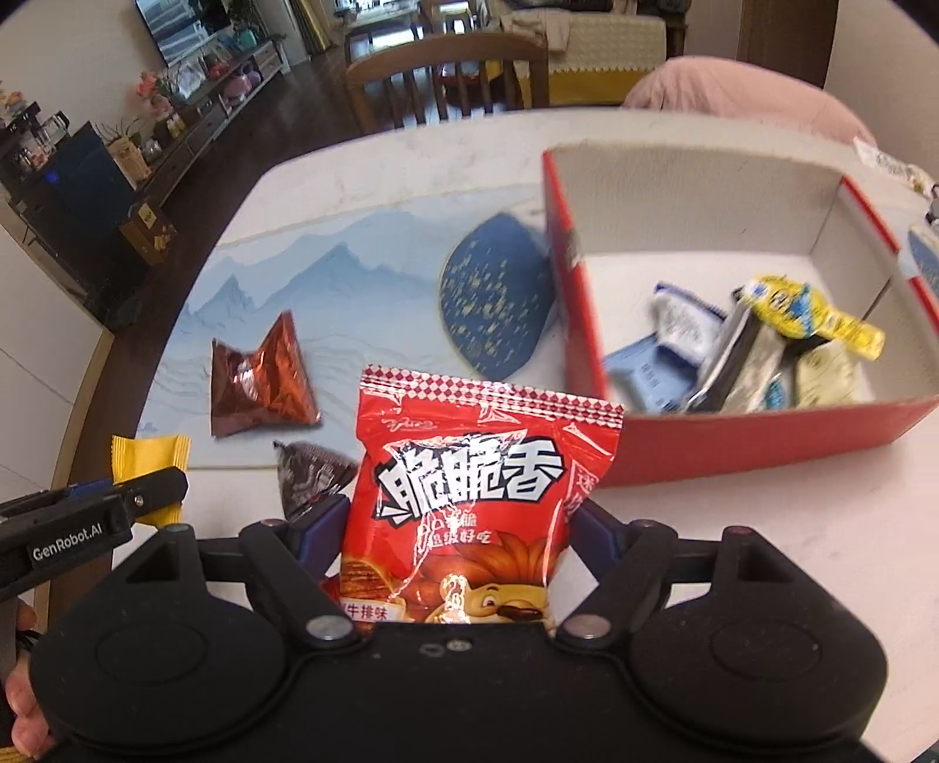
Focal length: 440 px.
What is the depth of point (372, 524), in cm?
12.6
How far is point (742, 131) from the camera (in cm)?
42.6
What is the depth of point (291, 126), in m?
2.342
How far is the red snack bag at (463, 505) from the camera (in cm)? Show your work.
True size ≈ 6.5 cm
Endpoints: (355, 491), (567, 520)
Size in the image = √((567 − 355)² + (520 − 491)²) = 214 px
Distance = focal length × true size ÷ size in the image = 440 × 6.5 ÷ 214 = 13.4 cm
